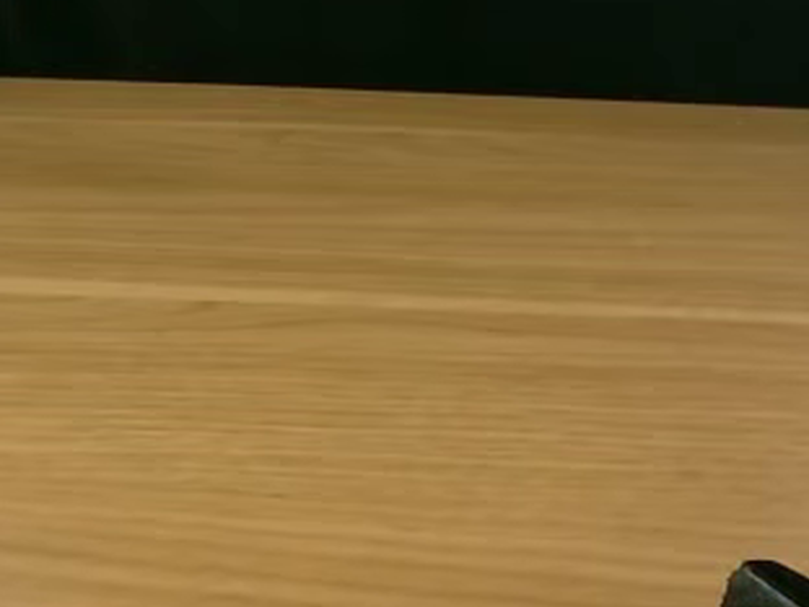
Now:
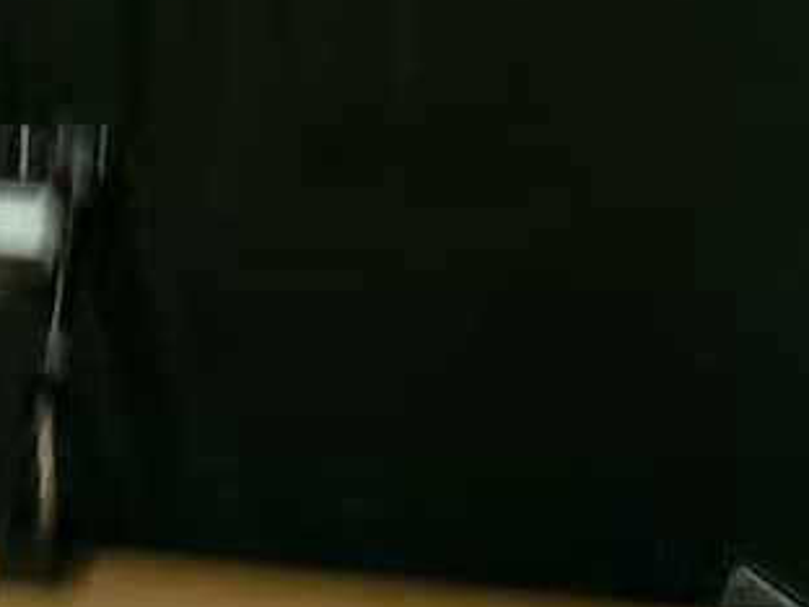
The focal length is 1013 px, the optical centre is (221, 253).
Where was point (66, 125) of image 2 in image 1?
out of view
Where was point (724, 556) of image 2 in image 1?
[653, 54]
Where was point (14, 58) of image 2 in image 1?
out of view
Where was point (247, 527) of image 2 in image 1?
[145, 61]
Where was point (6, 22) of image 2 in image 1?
out of view
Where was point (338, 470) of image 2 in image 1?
out of view
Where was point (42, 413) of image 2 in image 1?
out of view
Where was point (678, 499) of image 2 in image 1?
out of view
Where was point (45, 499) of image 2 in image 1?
out of view
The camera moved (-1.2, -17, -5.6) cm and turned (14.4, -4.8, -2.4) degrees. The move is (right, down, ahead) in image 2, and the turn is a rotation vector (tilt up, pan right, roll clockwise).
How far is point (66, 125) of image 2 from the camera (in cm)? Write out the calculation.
Match in image 1: out of view, so can't triangulate
Estimated depth ~ 73.8 cm
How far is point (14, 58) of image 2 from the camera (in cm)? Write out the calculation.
Match in image 1: out of view, so can't triangulate
Estimated depth ~ 73.0 cm
